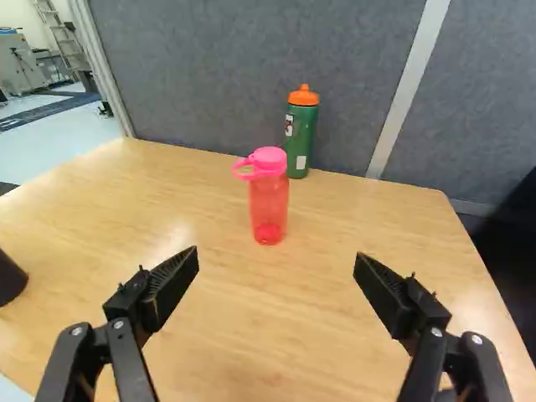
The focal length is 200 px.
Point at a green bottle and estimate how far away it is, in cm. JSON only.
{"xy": [303, 138], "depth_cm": 48.2}
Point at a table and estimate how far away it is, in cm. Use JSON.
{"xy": [352, 226], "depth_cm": 42.5}
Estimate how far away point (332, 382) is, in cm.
23.2
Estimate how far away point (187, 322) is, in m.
0.274
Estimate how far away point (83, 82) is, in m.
2.788
